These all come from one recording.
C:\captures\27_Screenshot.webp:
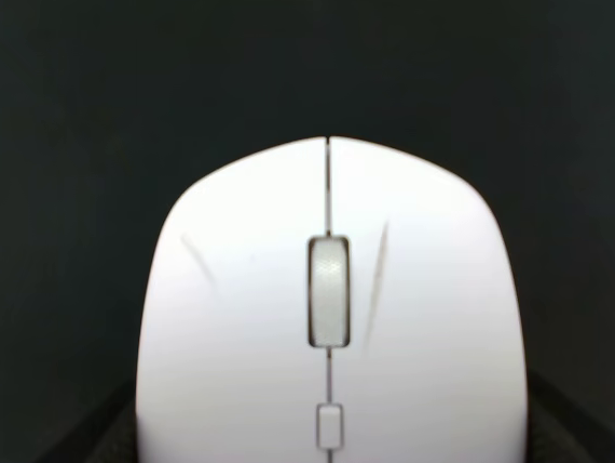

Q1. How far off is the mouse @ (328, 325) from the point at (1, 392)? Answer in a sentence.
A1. They're about 7.5cm apart.

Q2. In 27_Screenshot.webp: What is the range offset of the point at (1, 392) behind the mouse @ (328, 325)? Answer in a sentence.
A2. Depth difference is 3.8cm.

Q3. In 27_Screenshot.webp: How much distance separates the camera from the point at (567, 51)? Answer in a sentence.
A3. It's roughly 12.5cm from the lens.

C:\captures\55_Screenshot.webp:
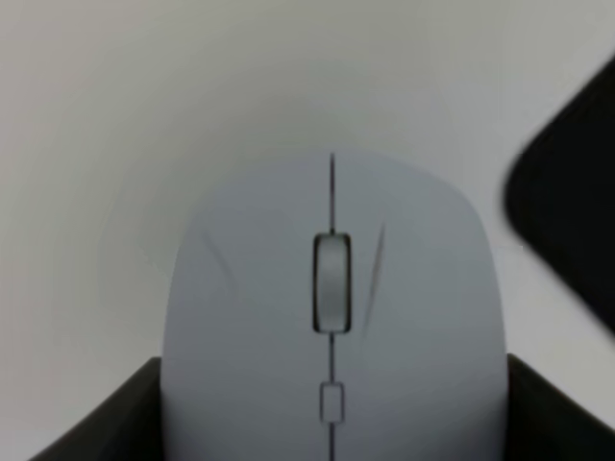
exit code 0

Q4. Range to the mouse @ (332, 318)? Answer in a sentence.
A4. It's roughly 9.0cm from the lens.

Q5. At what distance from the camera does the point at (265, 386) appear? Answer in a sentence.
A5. Its depth is about 8.9cm.

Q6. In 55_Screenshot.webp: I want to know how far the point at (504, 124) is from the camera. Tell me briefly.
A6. Approximately 15.9cm.

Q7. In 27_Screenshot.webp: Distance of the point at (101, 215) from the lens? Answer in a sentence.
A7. It's 12.4cm away.

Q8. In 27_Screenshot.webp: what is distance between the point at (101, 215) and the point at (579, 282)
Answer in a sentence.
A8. The distance is about 9.5cm.

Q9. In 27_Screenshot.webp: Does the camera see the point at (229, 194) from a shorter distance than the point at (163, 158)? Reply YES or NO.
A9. YES

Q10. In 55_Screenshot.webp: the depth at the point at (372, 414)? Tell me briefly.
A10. About 8.9cm from the camera.

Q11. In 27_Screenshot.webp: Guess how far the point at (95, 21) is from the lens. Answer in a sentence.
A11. The camera is 11.9cm from the point at (95, 21).

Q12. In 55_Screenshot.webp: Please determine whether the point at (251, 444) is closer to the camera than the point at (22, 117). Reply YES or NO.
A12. YES

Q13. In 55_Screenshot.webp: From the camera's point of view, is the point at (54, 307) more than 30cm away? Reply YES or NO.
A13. NO

